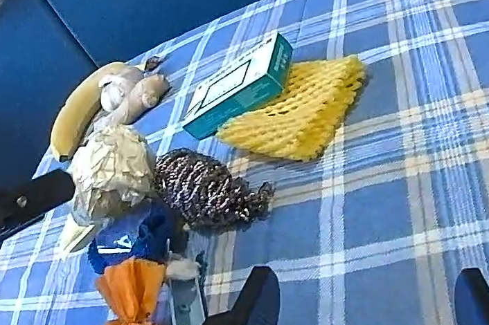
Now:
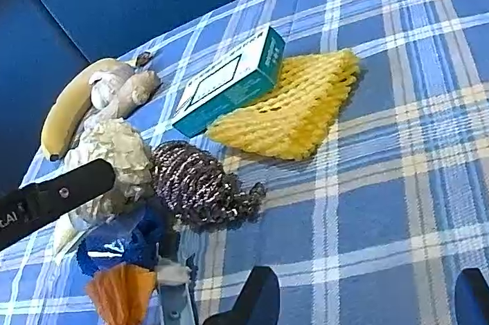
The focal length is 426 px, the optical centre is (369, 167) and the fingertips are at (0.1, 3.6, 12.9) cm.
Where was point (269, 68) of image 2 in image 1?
[278, 73]
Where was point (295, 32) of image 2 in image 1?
[302, 38]
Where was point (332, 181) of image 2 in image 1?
[338, 181]
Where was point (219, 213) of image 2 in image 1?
[229, 215]
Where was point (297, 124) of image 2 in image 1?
[305, 126]
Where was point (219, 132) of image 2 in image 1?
[229, 134]
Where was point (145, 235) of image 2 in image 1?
[153, 230]
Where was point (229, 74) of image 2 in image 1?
[239, 78]
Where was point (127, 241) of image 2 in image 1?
[135, 236]
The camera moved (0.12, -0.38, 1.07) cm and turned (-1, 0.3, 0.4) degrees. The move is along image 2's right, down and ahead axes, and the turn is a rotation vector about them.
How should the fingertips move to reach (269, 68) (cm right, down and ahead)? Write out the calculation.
Match in image 1: (278, 73)
Lens distortion: small
Corrected for the turn = (278, 73) rotated by (1, -0.3, -0.4) degrees = (275, 66)
Shift in x = 275 - 269 = 6 px, too small to triangulate
Estimated depth ≈ 26.2 cm
Right of the camera ≈ -6.4 cm
Down from the camera ≈ -6.4 cm
From the fingertips = (right, down, depth) - fingertips = (-6.4, -6.4, 26.2) - (0.1, 3.6, 12.9) = (-6.5, -10.0, 13.3) cm
Between the fingers? no
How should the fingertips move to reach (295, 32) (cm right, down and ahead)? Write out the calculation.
Match in image 1: (302, 38)
Lens distortion: small
Corrected for the turn = (302, 38) rotated by (1, -0.3, -0.4) degrees = (298, 30)
Shift in x = 298 - 295 = 3 px, too small to triangulate
Estimated depth ≈ 32.8 cm
Right of the camera ≈ -6.0 cm
Down from the camera ≈ -11.0 cm
From the fingertips = (right, down, depth) - fingertips = (-6.0, -11.0, 32.8) - (0.1, 3.6, 12.9) = (-6.1, -14.6, 19.9) cm
Between the fingers? no
